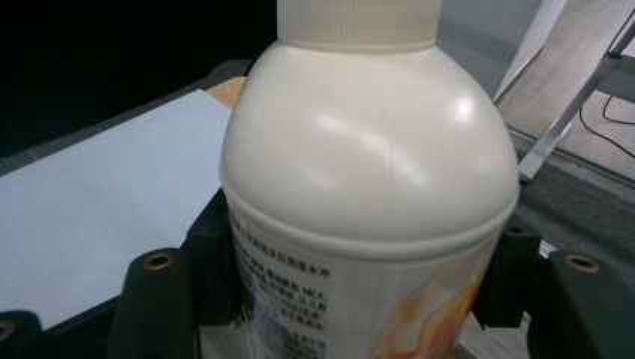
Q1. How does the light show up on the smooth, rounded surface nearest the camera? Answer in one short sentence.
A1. It shows up as soft, bright reflections on the glossy surface.

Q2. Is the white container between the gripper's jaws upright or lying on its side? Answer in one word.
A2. Upright

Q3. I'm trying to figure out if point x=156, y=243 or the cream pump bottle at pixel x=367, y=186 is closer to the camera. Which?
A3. the cream pump bottle at pixel x=367, y=186

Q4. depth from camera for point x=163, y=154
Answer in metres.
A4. ~0.368 metres

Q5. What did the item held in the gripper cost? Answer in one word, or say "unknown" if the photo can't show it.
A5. Unknown

